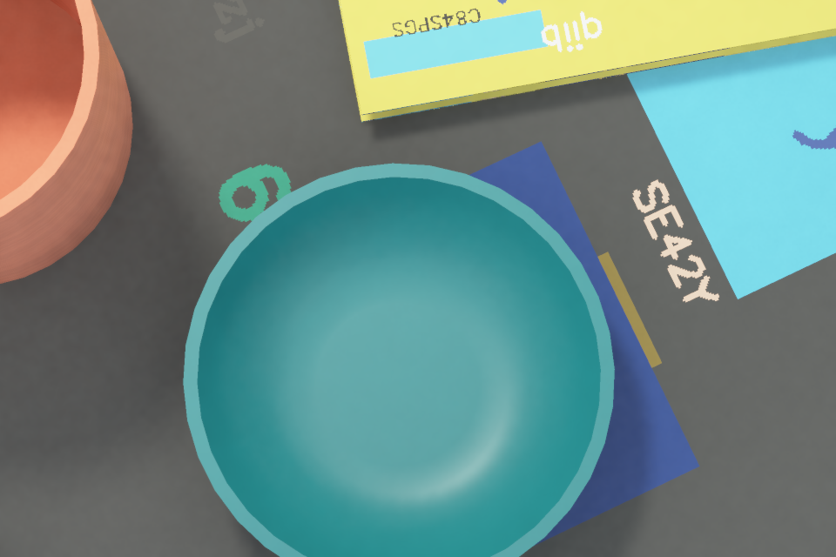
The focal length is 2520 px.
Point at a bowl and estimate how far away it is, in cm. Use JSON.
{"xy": [399, 370], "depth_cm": 56.6}
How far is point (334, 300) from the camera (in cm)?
56.7
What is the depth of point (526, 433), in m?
0.56
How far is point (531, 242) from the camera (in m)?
0.55
